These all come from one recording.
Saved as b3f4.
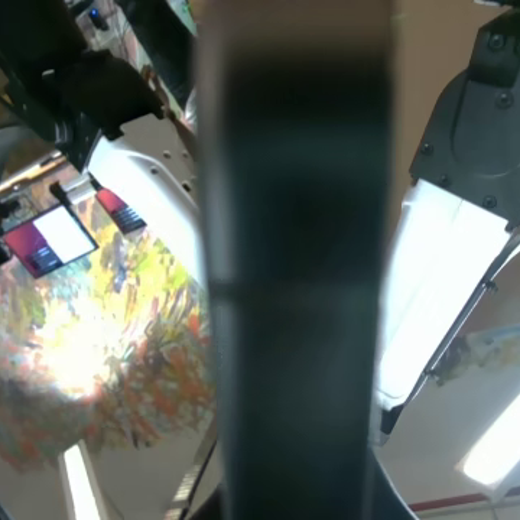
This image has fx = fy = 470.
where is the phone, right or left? left
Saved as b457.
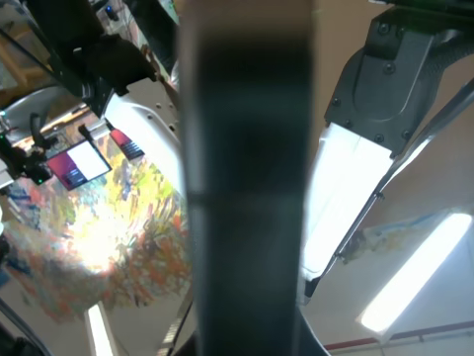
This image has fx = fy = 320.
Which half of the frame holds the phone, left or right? left
